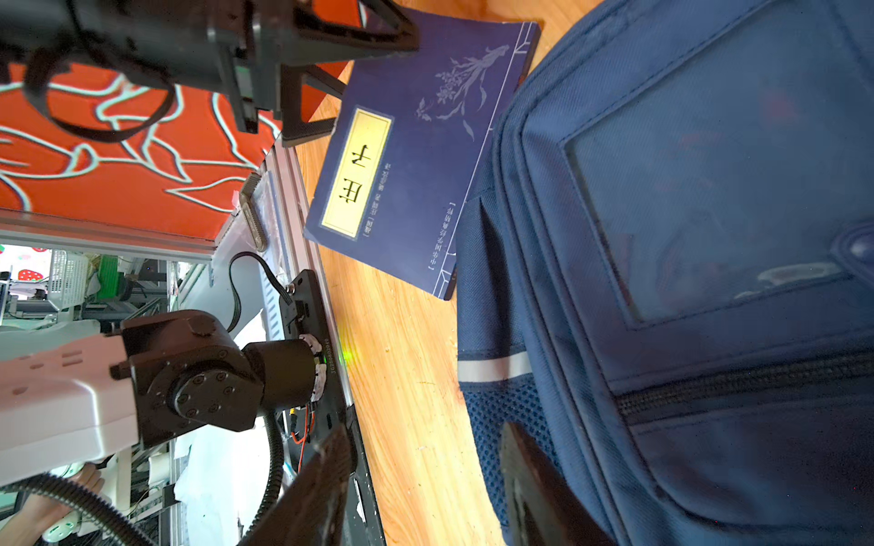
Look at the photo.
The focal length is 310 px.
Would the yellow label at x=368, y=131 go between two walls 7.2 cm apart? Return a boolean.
True
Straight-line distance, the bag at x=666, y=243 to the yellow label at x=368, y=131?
20.2 cm.
